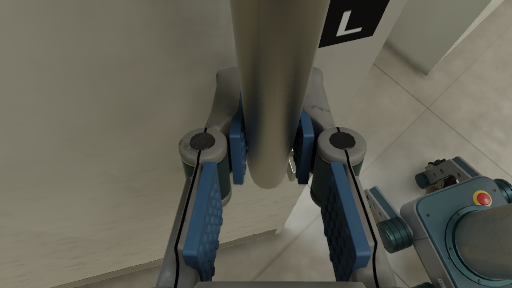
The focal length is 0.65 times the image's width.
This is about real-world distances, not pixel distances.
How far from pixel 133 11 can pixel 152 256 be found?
2.879 feet

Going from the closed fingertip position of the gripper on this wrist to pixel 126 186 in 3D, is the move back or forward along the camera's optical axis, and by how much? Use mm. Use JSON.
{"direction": "forward", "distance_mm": 163}

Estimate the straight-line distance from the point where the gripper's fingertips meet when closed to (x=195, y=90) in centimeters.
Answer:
5.9

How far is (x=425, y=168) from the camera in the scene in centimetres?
129.8

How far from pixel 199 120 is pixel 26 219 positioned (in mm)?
223

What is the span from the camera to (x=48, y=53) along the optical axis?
128mm

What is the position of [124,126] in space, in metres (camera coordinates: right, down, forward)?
(-0.076, -0.010, 0.196)

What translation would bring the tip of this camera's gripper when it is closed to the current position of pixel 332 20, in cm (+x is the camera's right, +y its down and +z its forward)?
(2.9, -4.3, 1.6)

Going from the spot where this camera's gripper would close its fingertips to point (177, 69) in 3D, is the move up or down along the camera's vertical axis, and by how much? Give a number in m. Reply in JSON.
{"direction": "up", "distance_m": 0.022}

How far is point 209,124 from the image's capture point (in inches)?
4.40

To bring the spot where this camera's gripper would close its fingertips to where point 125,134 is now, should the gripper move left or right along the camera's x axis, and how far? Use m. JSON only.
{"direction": "left", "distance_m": 0.085}

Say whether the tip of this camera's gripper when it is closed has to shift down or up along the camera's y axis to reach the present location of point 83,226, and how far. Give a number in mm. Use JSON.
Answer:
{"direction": "down", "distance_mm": 110}

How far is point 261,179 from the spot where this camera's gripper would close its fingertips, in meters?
0.04

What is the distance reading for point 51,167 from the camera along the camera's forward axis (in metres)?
0.22

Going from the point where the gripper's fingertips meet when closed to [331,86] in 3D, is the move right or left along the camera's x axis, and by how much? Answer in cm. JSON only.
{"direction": "right", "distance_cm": 4.3}

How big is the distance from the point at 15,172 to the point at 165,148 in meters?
0.09

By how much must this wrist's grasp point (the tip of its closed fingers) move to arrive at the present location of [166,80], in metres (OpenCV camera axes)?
(-0.049, -0.018, 0.028)

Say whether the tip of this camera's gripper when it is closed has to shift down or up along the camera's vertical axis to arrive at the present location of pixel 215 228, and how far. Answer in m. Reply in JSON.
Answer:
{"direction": "down", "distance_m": 0.037}

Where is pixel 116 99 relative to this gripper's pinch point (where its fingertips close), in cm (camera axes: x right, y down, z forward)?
(-7.5, -0.9, 3.3)

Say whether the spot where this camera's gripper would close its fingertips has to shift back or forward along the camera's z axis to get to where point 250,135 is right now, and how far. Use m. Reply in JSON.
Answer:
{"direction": "back", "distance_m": 0.026}
